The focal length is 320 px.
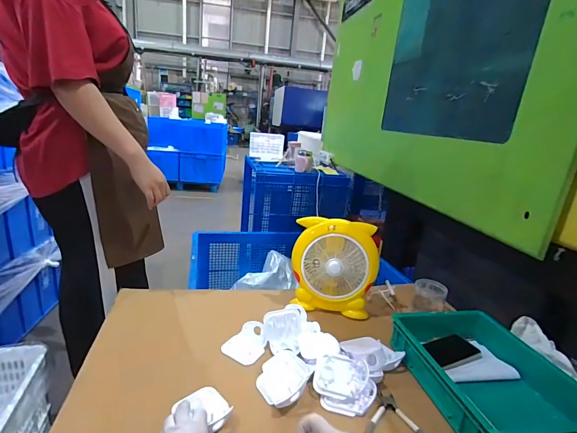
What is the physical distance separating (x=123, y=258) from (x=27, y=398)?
42.2 centimetres

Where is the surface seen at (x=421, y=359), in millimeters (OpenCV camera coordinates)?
(278, 302, 700)

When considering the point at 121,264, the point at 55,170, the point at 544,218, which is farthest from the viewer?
the point at 121,264

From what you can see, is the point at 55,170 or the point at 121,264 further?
the point at 121,264

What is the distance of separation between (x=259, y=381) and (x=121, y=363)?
276 millimetres

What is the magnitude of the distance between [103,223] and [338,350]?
0.684m

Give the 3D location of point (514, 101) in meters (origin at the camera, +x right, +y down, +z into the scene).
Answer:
(0.487, -0.250, 0.731)

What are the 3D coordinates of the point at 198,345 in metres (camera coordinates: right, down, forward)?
(-0.208, 0.295, 0.730)

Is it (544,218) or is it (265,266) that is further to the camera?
(265,266)

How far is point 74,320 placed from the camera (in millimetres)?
1001

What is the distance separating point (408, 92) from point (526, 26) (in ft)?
1.538

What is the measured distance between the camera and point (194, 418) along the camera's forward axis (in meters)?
0.508

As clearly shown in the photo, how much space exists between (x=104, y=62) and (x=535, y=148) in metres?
1.010

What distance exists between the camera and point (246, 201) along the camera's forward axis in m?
2.057

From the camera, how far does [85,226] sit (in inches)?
33.81

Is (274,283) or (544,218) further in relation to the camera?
(274,283)

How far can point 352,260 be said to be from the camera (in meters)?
0.915

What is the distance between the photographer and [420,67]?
1.091 m

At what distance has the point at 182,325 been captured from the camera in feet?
2.574

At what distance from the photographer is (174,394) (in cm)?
62.0

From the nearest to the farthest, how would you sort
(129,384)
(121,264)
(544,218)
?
(129,384) < (544,218) < (121,264)

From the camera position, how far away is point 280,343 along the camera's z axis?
769 mm

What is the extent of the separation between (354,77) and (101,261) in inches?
52.53
